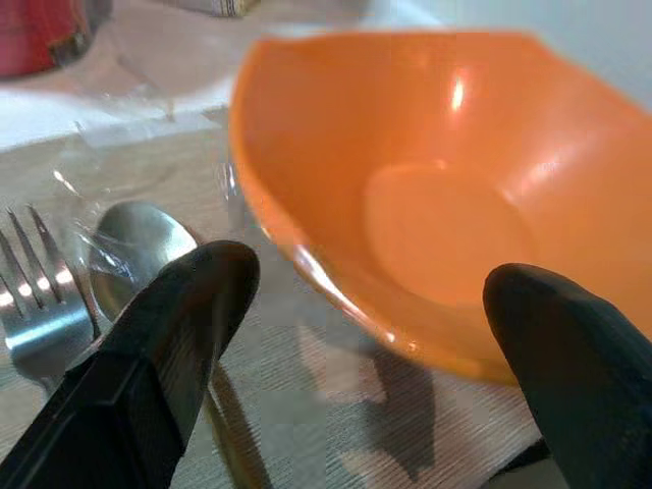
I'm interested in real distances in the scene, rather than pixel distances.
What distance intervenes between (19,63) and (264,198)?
8.09 inches

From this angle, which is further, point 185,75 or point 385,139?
point 185,75

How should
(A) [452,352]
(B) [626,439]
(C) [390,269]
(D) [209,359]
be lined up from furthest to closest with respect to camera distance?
(C) [390,269] → (A) [452,352] → (D) [209,359] → (B) [626,439]

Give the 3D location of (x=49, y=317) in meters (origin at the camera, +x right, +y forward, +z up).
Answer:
(-0.099, 0.146, -0.026)

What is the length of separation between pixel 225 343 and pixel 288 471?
0.07 m

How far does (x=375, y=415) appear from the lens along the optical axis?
0.500ft

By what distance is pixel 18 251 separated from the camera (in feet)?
0.54

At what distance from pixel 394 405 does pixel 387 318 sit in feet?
0.20

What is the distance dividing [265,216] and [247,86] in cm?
6.5

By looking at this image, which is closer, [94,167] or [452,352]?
[452,352]

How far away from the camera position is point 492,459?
0.488 ft

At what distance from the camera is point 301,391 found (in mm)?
154

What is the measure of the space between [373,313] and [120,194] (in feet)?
0.50

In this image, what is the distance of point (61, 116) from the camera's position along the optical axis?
9.48 inches

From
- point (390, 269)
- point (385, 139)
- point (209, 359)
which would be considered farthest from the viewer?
point (385, 139)

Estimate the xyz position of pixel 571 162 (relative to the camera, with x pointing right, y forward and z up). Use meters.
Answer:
(0.124, 0.210, 0.042)

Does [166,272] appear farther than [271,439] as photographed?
No

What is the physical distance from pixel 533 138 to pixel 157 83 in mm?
238

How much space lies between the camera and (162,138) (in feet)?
0.78

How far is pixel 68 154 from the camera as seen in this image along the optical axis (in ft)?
0.72

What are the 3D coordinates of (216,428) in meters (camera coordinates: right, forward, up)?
(-0.038, 0.141, -0.063)

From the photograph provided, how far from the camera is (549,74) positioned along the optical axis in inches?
8.59

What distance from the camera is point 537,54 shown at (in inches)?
8.68
